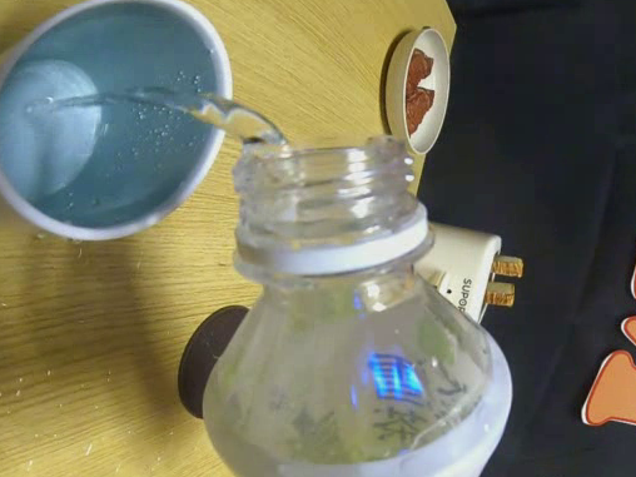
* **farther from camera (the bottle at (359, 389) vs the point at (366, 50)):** The point at (366, 50)
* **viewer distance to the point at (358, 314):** 7.1 cm
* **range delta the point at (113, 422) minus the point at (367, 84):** -23.3 cm
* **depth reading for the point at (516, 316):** 58.3 cm
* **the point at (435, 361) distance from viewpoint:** 6.8 cm
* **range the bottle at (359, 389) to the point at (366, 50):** 49.3 cm
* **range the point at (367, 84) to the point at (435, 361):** 47.4 cm
